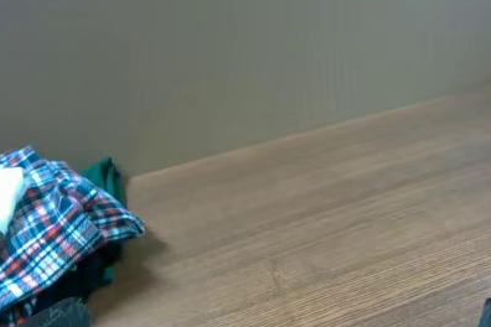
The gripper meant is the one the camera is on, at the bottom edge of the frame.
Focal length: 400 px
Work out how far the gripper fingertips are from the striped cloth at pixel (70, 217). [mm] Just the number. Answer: 306
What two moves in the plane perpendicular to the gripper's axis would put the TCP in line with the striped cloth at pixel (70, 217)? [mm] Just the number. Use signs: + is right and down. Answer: -184, 109
